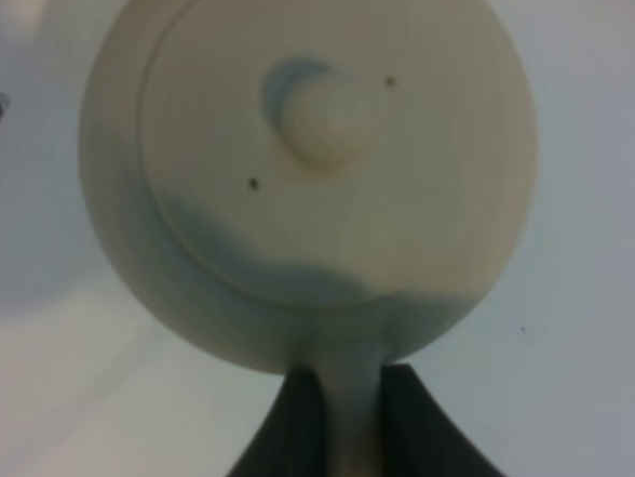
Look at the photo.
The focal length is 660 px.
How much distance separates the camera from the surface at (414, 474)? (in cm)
It's about 8.3 cm away.
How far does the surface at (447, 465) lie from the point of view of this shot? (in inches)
Estimated at 3.3 in.
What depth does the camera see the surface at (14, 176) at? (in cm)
Around 19.1 cm.
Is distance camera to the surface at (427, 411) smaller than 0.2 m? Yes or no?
Yes
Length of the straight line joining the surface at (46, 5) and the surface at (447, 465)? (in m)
Around 0.157 m.
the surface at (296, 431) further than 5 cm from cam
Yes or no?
Yes
